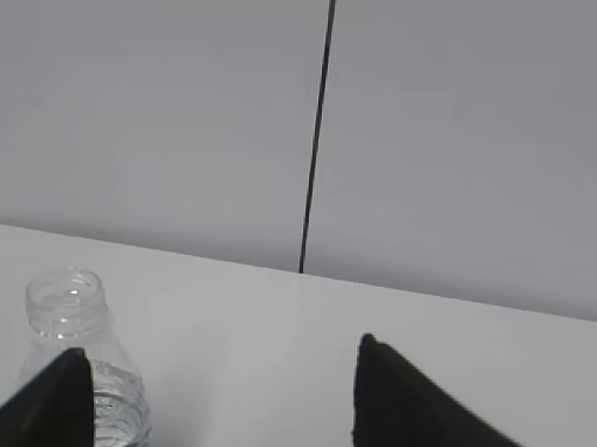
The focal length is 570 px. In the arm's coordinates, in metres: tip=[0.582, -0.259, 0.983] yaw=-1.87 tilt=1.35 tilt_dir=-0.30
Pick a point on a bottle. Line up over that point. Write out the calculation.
Bottle: pixel (104, 440)
Where the gripper would land: below the image
Gap right in the image ≈ -0.046 m
Gap up in the image ≈ 0.071 m
Image right, in the arm's axes = (cos(yaw), sin(yaw)) = (cos(-1.87), sin(-1.87)) = (-0.295, -0.956)
Image up, in the arm's axes = (-sin(yaw), cos(yaw)) = (0.956, -0.295)
Move = gap right × image right + gap up × image up = -0.046 × (-0.295, -0.956) + 0.071 × (0.956, -0.295) = (0.081, 0.023) m
Target = tip + move = (0.582, -0.259) + (0.081, 0.023) = (0.663, -0.236) m
Length of the move = √(0.081² + 0.023²) = 0.084 m
Lined up already (within 0.02 m)? 0.084 ≥ 0.02, so no
